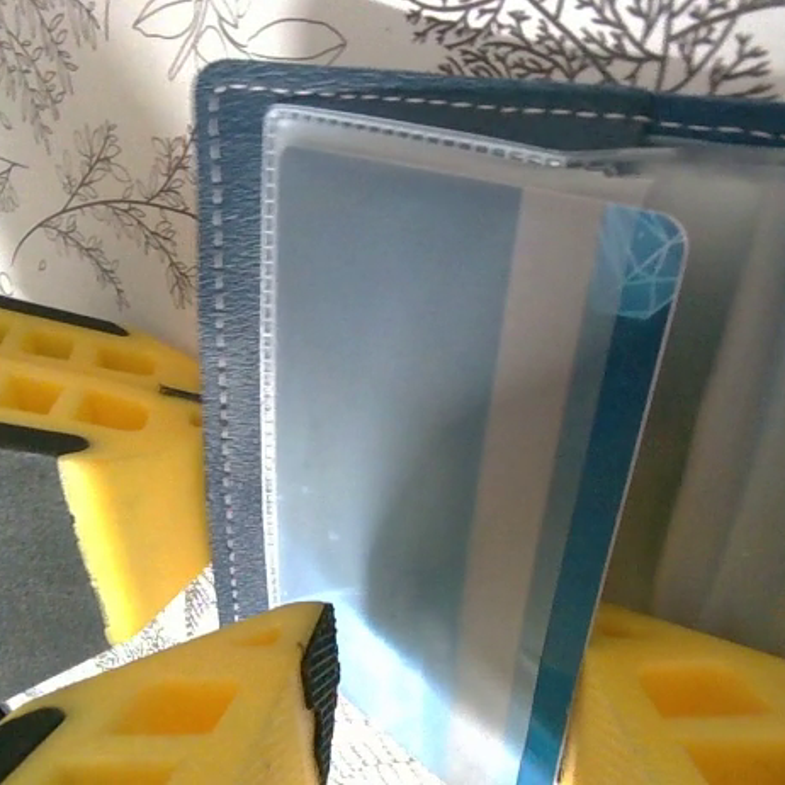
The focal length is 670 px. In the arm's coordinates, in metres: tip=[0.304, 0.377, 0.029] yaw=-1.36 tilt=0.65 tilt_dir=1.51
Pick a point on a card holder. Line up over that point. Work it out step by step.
Card holder: pixel (741, 174)
Going straight down, the gripper lands at: (436, 629)
Gap right in the picture ≈ 0.031 m
Gap up in the picture ≈ 0.061 m
Picture right, in the arm's axes = (cos(yaw), sin(yaw)) = (cos(-1.36), sin(-1.36)) = (0.209, -0.978)
Picture up, in the arm's axes = (-sin(yaw), cos(yaw)) = (0.978, 0.209)
Move = gap right * picture right + gap up * picture up = 0.031 * (0.209, -0.978) + 0.061 * (0.978, 0.209) = (0.066, -0.018) m
Goal = tip + move = (0.304, 0.377) + (0.066, -0.018) = (0.370, 0.359) m
Length of the move = sqrt(0.066^2 + (-0.018)^2) = 0.068 m
Lined up before moving (within 0.02 m)? 0.068 >= 0.02, so no
